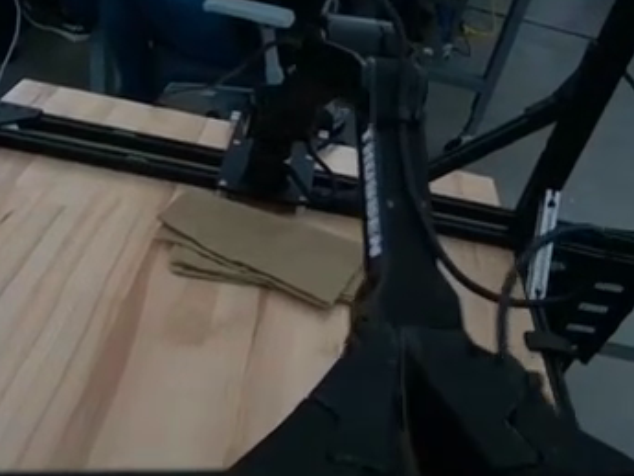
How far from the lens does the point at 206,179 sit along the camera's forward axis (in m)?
0.81

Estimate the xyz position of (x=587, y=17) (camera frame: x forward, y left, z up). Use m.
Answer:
(4.983, -2.299, 1.875)

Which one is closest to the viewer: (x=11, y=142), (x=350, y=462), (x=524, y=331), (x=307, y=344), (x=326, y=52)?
(x=350, y=462)

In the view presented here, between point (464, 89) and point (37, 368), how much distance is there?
9.762ft

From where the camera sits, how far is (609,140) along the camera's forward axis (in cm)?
356.4

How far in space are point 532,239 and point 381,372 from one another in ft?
2.59

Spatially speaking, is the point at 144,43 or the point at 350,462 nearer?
the point at 350,462

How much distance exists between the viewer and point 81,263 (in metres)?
0.67

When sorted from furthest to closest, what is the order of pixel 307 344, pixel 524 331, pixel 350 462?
pixel 524 331
pixel 307 344
pixel 350 462

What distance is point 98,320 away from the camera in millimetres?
608

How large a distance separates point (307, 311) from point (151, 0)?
60.10 inches

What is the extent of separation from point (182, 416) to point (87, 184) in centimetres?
37.0

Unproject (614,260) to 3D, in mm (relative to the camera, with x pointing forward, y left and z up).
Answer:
(849, -436, -32)

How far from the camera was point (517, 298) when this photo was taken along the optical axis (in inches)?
30.43

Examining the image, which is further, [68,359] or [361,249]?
[361,249]

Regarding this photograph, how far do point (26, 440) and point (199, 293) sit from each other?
0.23 m

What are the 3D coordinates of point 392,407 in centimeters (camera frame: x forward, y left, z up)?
(7.4, -1.0, -2.1)

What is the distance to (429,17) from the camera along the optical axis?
3341 mm

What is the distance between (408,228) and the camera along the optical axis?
37.8 cm

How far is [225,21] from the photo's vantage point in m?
1.80

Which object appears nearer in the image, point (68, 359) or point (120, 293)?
point (68, 359)

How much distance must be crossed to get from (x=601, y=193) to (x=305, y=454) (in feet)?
10.88

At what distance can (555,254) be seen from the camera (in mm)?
849
